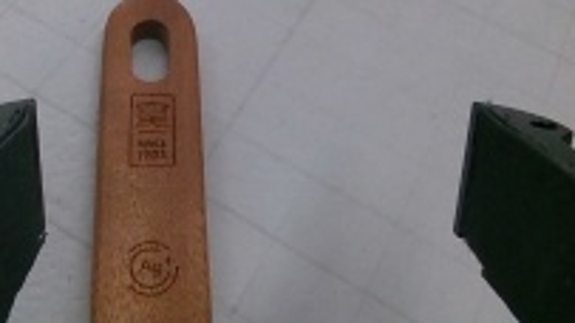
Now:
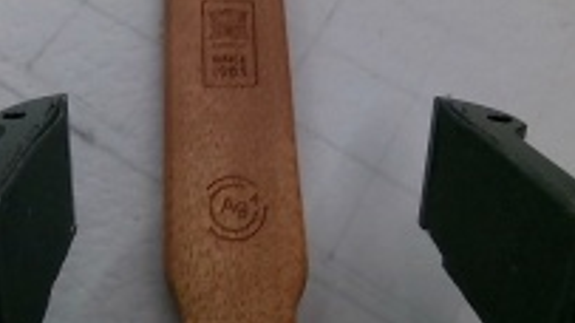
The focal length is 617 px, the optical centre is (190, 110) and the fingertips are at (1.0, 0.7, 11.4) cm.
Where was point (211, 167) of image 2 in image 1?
[133, 234]
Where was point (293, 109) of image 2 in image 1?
[204, 185]
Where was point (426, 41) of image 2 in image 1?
[320, 129]
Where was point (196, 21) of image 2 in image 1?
[126, 111]
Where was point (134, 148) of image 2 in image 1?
[70, 219]
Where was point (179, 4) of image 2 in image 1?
[113, 97]
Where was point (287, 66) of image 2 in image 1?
[201, 150]
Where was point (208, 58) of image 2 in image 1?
[134, 142]
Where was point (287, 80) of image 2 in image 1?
[200, 161]
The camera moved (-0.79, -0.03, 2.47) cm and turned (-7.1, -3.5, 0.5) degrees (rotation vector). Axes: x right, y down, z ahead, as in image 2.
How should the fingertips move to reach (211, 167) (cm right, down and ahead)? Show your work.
Same point in image 1: (133, 234)
Lens distortion: small
Without the rotation = (133, 234) rotated by (7.1, 3.5, -0.5) degrees = (172, 156)
Parallax in x = 172 - 211 = -39 px
Pixels from centre = 172 - 190 = -18 px
Depth = (focal length * move right - pixels from centre * move ahead) / parallax = (617 * (-0.79) - (-18) * 2.47) / (-39) = (-487.43 - (-44.46)) / (-39) = -442.97 / (-39) = 11.4 cm
Right of the camera = (x - centre x) * depth / focal length = (211 - 190) * 11.4 / 617 = 0.4 cm
Down from the camera = (y - centre y) * depth / focal length = (167 - 110) * 11.4 / 617 = 1.1 cm
Offset = (right, down, depth) - fingertips = (0.4, 1.1, 11.4) - (1.0, 0.7, 11.4) = (-0.6, 0.4, 0.0) cm
Between the fingers? yes
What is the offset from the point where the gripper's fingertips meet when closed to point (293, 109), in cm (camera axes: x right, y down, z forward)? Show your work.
Same point in image 1: (204, 185)
Lens distortion: small
Without the rotation = (204, 185) rotated by (7.1, 3.5, -0.5) degrees = (242, 108)
Parallax in x = 242 - 293 = -51 px
Pixels from centre = 242 - 190 = 52 px
Depth = (focal length * move right - pixels from centre * move ahead) / parallax = (617 * (-0.79) - 52 * 2.47) / (-51) = (-487.43 - 128.44) / (-51) = -615.87 / (-51) = 12.1 cm
Right of the camera = (x - centre x) * depth / focal length = (293 - 190) * 12.1 / 617 = 2.0 cm
Down from the camera = (y - centre y) * depth / focal length = (109 - 110) * 12.1 / 617 = 0.0 cm
Offset = (right, down, depth) - fingertips = (2.0, 0.0, 12.1) - (1.0, 0.7, 11.4) = (1.0, -0.7, 0.7) cm
Between the fingers? maybe
